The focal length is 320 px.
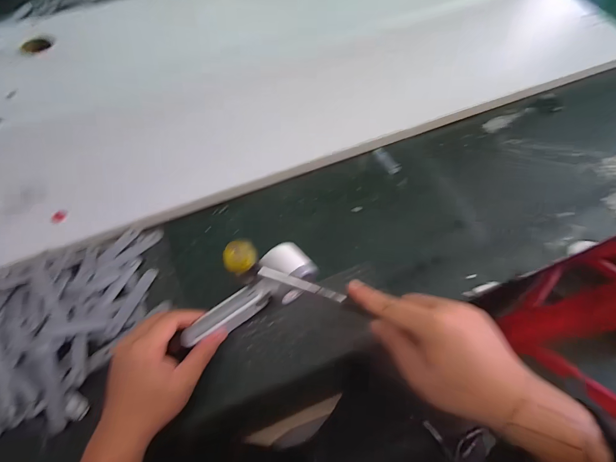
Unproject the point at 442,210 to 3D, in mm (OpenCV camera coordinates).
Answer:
(198, -30, 476)

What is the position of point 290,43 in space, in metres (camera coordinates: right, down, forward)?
(-0.033, -0.358, 0.621)

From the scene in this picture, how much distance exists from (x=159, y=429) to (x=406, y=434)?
1.117ft

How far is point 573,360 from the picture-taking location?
100.7cm

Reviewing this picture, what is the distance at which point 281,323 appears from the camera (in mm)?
406

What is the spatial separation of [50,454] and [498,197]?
655mm

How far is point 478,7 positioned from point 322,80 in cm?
32.0

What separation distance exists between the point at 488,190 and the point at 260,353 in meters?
0.411

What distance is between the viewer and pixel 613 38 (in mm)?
609

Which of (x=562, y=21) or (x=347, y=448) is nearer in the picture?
(x=347, y=448)

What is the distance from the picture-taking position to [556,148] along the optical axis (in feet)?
1.800

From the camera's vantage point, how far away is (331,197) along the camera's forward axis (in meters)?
0.500

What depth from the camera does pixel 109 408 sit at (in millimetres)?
318

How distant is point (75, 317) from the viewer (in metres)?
0.397

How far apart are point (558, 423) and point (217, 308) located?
32.8 cm

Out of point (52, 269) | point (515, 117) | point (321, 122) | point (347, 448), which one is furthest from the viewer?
point (321, 122)

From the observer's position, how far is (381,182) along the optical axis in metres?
0.503

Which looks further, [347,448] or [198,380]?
[347,448]

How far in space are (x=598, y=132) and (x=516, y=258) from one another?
317 mm

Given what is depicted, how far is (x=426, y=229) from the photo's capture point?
0.459 meters

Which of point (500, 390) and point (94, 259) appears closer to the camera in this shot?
point (500, 390)

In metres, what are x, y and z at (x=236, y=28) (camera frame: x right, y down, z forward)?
(-0.128, -0.364, 0.584)

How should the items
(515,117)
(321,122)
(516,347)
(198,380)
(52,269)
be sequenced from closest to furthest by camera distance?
(198,380), (52,269), (515,117), (321,122), (516,347)
